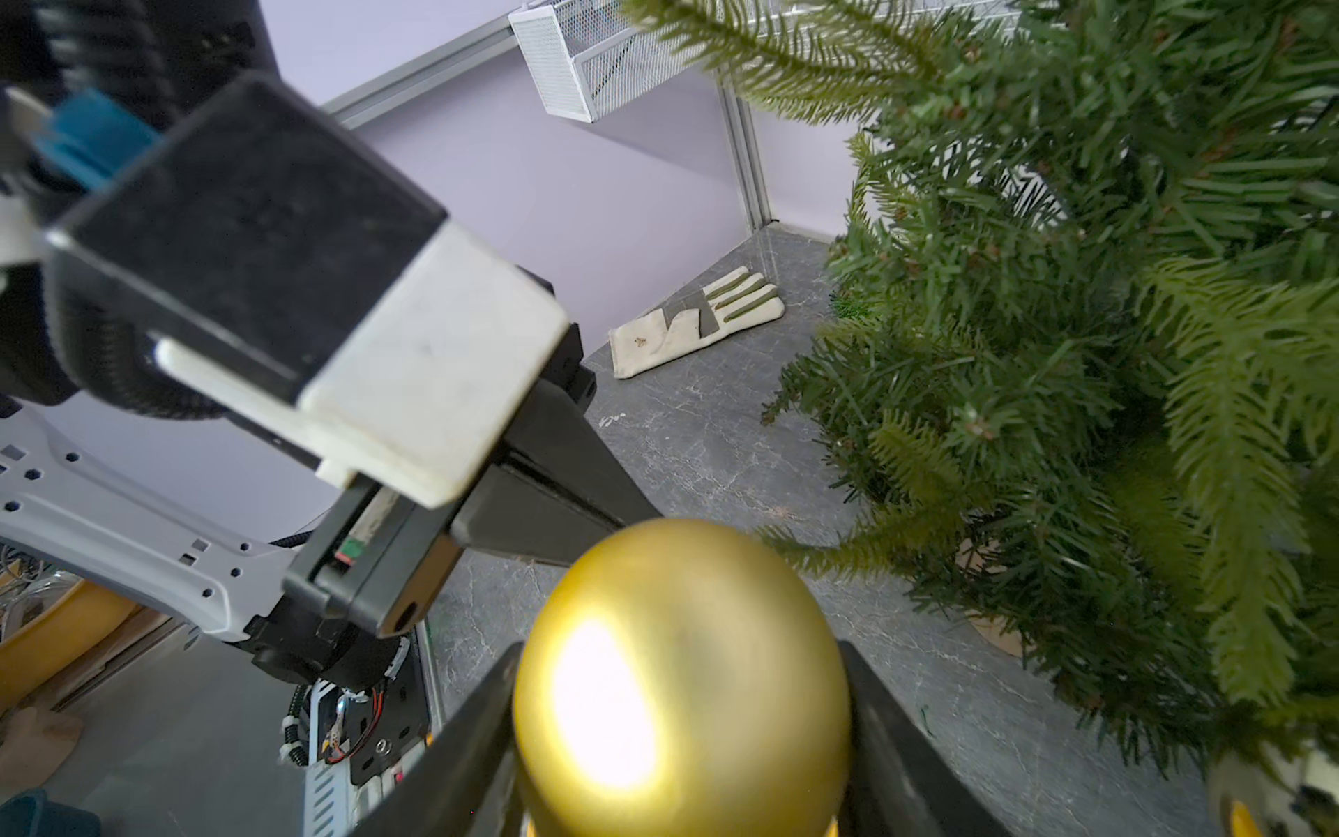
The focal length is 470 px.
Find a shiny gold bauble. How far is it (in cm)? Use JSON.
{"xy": [681, 704], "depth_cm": 6.3}
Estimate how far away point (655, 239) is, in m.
0.76
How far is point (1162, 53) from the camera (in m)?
0.12
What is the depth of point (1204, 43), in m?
0.12
